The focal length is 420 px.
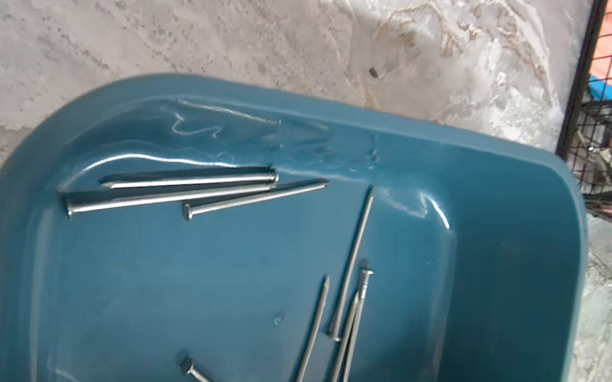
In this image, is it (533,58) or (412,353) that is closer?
(412,353)

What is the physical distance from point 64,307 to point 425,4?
0.710ft

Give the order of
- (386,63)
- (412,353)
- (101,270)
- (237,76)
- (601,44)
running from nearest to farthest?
(101,270), (237,76), (386,63), (412,353), (601,44)

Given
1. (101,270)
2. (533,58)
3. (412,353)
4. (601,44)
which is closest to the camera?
(101,270)

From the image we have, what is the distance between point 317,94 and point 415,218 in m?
0.085

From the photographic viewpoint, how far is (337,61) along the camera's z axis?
204 mm

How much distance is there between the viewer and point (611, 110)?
0.311 m

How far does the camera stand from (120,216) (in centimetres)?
14.9

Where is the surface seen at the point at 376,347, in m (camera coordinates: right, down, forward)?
(0.036, 0.079, 0.230)

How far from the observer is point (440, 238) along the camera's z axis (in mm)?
247

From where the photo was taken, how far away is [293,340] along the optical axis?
0.655 feet

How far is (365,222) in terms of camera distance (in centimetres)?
21.5

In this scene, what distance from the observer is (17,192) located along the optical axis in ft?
0.255

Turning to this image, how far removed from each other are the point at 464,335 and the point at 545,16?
0.617 feet

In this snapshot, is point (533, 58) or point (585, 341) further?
point (585, 341)

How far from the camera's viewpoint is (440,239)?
0.247 metres

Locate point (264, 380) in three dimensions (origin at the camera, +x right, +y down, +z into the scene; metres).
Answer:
(-0.020, 0.084, 0.192)

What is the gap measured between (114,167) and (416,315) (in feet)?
0.589

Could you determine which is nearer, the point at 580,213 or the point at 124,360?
the point at 124,360

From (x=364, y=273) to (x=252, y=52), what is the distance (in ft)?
0.374

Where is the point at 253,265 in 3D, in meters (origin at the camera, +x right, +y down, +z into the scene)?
(-0.025, 0.032, 0.183)

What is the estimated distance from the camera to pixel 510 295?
229mm

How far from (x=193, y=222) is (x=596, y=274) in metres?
0.335
